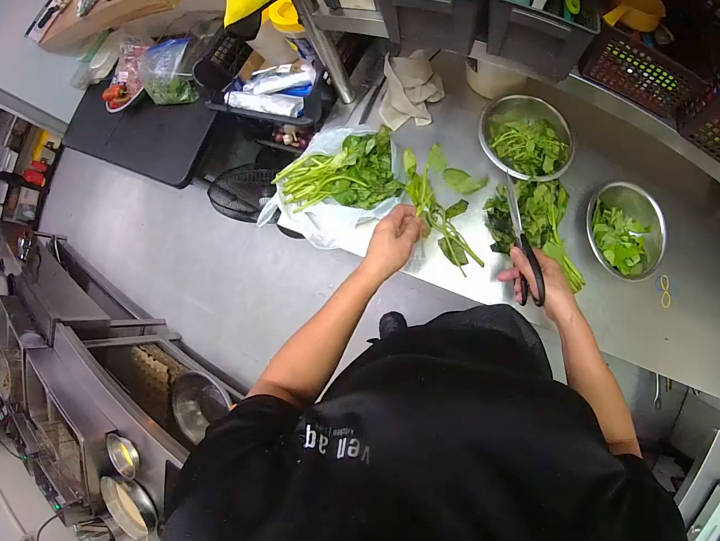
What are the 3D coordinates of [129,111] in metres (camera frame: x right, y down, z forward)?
(-0.899, -0.601, 0.970)

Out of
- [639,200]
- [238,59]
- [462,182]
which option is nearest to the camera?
[462,182]

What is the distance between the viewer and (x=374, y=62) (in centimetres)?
70.5

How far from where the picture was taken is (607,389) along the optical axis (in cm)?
33.8

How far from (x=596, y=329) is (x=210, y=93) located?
111.7 centimetres

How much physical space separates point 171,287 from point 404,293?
1.365m

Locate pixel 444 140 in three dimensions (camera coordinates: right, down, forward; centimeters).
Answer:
(17.5, -27.7, 66.9)

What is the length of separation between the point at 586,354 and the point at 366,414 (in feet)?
1.067

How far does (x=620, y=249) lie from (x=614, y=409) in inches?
12.03

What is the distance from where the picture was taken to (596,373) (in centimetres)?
35.3

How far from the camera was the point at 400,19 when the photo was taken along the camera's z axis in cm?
33.5

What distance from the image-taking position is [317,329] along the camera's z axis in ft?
1.400

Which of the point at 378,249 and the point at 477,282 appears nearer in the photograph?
the point at 378,249

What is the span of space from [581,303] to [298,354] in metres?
0.523

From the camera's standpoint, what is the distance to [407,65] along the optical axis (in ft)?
2.072

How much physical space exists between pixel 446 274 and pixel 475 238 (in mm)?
90

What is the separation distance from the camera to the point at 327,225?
654mm

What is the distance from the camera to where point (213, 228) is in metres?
1.741

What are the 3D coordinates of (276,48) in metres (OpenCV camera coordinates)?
(-0.253, -0.630, 0.798)

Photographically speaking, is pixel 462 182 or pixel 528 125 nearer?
pixel 462 182

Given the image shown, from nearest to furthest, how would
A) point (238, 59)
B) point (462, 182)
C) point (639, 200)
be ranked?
point (462, 182)
point (639, 200)
point (238, 59)

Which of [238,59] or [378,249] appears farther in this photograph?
[238,59]

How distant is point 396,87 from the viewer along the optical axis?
2.116 ft
